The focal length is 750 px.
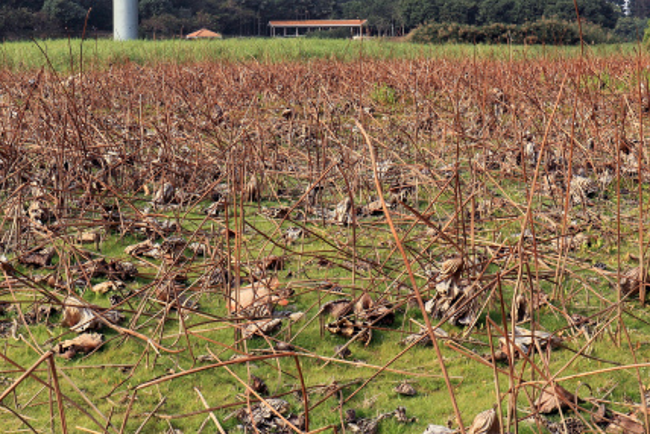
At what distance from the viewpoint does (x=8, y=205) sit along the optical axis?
12.6 ft

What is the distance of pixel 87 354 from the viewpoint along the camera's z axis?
2714mm

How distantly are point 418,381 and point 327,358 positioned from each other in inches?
13.2

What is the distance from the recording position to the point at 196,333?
2.90 metres

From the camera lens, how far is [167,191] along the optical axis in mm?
4612

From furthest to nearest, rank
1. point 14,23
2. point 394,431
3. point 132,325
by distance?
1. point 14,23
2. point 132,325
3. point 394,431

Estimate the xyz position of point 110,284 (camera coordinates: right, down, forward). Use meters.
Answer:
(-0.95, 0.29, 3.27)

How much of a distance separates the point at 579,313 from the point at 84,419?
1.95 m

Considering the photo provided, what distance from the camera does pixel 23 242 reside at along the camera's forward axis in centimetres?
365

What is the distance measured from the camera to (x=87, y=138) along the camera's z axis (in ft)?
16.1

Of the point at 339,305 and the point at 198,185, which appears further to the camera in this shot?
the point at 198,185

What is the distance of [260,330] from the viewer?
281 centimetres

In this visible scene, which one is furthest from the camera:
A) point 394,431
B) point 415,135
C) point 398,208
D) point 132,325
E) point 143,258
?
point 415,135

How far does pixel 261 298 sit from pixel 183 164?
2044 mm

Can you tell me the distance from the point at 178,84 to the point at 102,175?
127 inches

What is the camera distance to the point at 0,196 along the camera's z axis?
4.37 meters

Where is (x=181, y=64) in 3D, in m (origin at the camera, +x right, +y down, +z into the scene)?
(-2.05, -2.17, 10.28)

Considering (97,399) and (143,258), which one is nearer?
(97,399)

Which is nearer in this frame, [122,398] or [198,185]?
[122,398]

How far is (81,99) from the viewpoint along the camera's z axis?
18.9 feet

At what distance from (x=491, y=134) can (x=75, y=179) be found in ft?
10.1

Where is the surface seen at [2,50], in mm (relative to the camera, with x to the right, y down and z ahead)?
(-7232, -3697, 15710)

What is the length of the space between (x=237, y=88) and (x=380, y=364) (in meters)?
5.33
